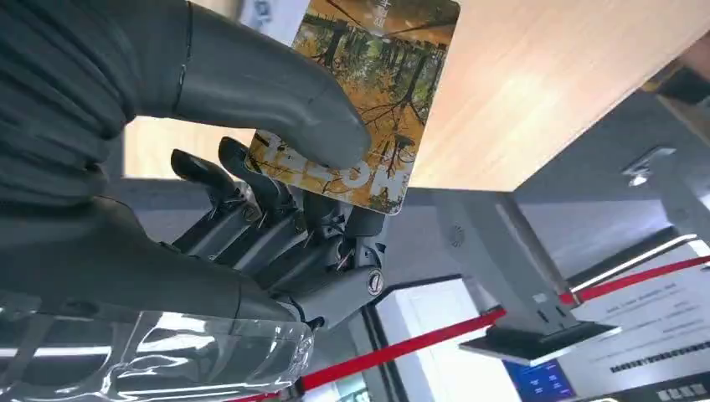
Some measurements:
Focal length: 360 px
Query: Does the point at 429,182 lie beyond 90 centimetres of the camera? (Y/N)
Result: N.
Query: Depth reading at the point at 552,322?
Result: Roughly 124 centimetres from the viewpoint.
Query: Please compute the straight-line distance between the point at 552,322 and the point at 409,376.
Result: Roughly 249 centimetres.
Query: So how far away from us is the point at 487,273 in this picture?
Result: Close to 139 centimetres.
